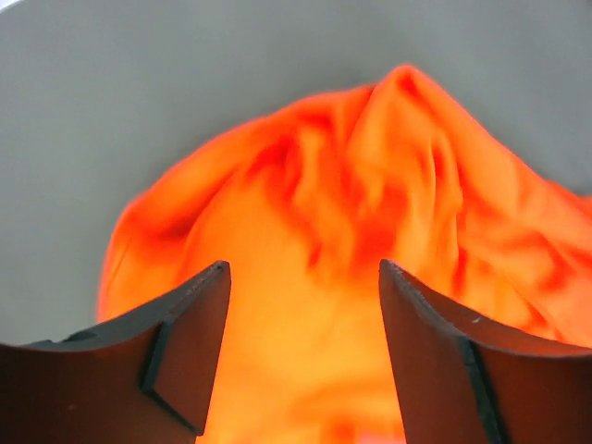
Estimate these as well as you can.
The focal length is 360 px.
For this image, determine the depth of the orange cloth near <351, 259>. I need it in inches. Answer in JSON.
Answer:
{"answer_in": 10.8}
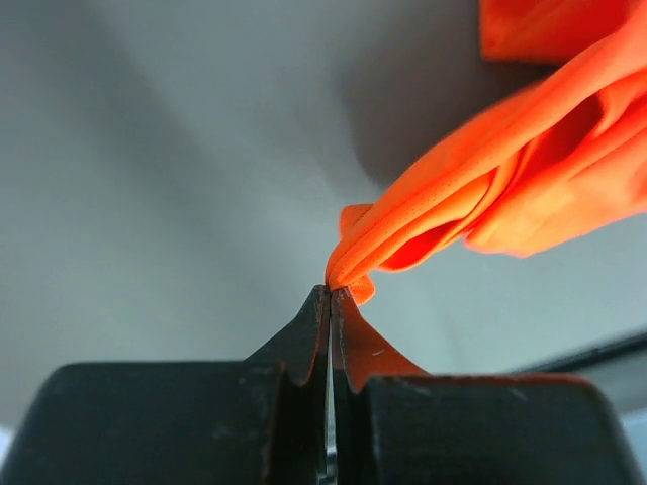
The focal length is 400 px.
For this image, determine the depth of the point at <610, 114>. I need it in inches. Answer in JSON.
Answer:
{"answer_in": 6.0}
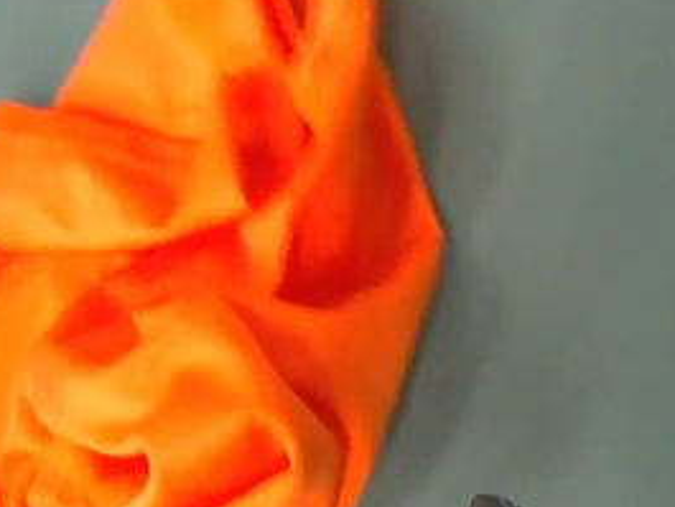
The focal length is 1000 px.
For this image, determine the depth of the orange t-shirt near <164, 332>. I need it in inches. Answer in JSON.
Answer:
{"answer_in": 11.8}
